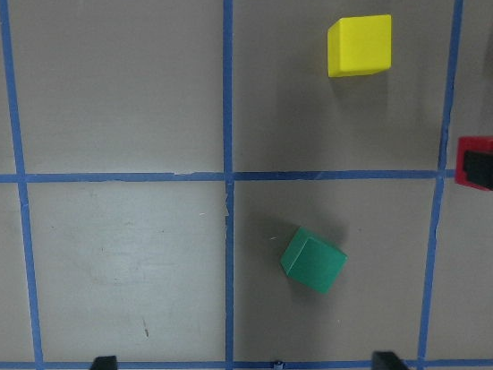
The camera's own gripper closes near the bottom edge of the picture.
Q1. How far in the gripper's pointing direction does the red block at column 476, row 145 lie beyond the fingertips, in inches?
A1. 10.1 in

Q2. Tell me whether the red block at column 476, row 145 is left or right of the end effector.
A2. right

